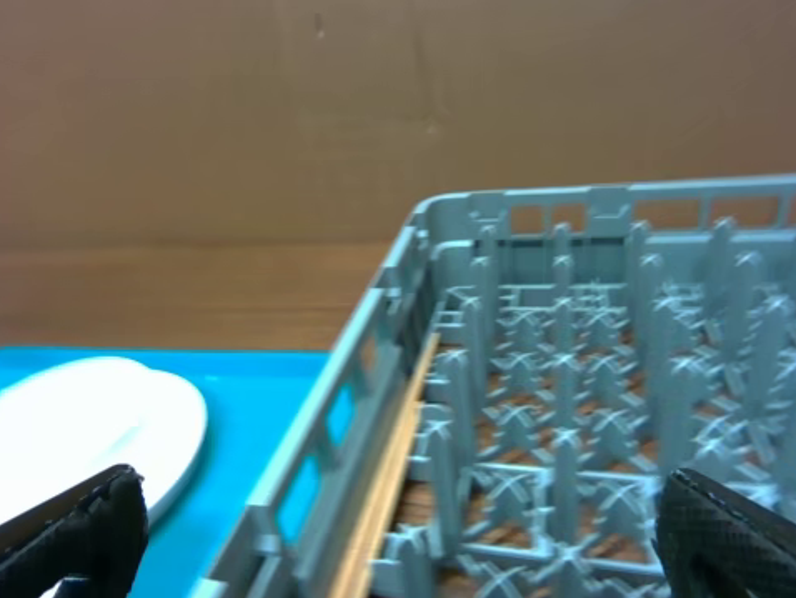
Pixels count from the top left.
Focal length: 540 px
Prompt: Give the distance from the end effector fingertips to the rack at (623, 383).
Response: 0.305 metres

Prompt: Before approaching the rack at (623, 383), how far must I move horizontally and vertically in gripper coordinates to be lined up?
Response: 0.148 metres to the right / 0.130 metres down

